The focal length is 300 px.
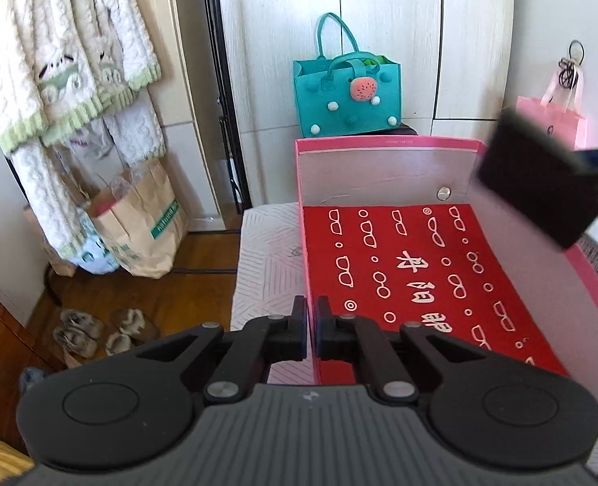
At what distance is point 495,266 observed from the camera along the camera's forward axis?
0.25 metres

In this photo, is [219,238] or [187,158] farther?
[219,238]

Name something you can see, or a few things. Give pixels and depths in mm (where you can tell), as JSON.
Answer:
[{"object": "pink box", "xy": [385, 140], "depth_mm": 278}, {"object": "pink paper bag", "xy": [554, 117], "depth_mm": 621}, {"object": "teal felt bag", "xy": [347, 97], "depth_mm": 719}, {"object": "black case", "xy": [541, 182]}, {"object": "red patterned floor", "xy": [417, 274], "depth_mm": 252}, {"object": "knitted cardigan", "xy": [64, 73]}]

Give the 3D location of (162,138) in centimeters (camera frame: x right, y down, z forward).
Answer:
(-51.0, -38.2, 98.5)

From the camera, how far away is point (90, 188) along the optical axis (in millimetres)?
1115

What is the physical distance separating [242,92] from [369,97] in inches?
15.68

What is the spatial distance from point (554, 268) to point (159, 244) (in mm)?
1016

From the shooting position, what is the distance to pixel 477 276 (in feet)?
0.79

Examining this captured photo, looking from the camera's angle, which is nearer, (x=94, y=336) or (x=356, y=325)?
(x=356, y=325)

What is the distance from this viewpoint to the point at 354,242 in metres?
0.28

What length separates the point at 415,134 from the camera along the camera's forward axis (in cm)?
83.1

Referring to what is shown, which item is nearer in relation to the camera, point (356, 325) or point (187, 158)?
point (356, 325)

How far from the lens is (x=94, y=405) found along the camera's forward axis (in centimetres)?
4.7

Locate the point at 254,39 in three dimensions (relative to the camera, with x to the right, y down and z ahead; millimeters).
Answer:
(-137, -596, 732)

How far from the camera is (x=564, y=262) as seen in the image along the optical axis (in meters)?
0.17

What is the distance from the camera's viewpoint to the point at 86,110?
0.54 m

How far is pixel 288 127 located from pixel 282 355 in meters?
0.95

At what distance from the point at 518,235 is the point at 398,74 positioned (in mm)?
655
